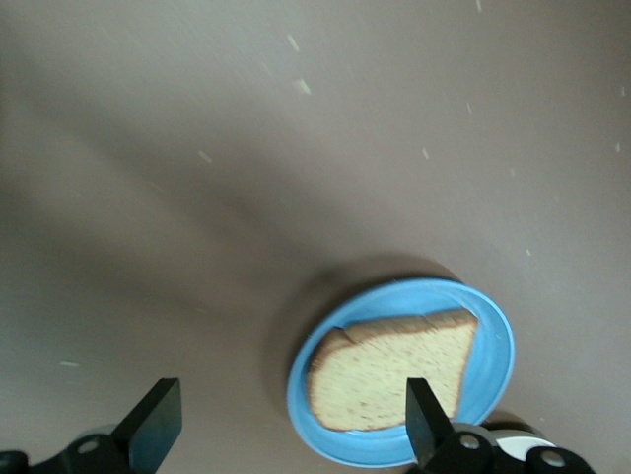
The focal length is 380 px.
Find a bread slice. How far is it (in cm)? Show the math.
Pixel: (362, 362)
Opposite edges: (308, 383), (465, 364)
Apparent size = sqrt((465 - 308)^2 + (383 - 364)^2) = 158 px
Real size ≈ 13.2 cm
Distance from the camera = focal length * real size / apparent size = 380 * 13.2 / 158 = 31.7 cm
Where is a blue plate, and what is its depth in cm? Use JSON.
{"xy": [385, 448], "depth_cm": 34.6}
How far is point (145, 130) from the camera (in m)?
0.224
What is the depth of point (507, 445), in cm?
38.4
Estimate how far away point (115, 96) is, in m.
0.214
